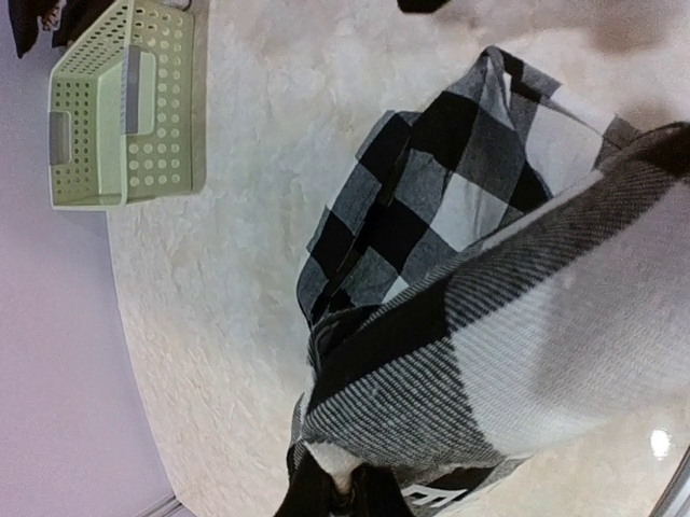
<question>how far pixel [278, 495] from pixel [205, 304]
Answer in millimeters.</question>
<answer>257 mm or so.</answer>
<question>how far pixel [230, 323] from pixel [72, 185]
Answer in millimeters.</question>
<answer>346 mm or so.</answer>
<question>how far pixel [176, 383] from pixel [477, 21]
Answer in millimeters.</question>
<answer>525 mm or so.</answer>
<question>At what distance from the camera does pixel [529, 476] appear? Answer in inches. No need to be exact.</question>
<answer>Roughly 8 in from the viewpoint.</answer>
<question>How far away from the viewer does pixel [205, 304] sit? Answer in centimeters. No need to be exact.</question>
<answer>37 cm from the camera.</answer>
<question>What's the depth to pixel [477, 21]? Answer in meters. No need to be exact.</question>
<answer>It's 0.18 m away.</answer>
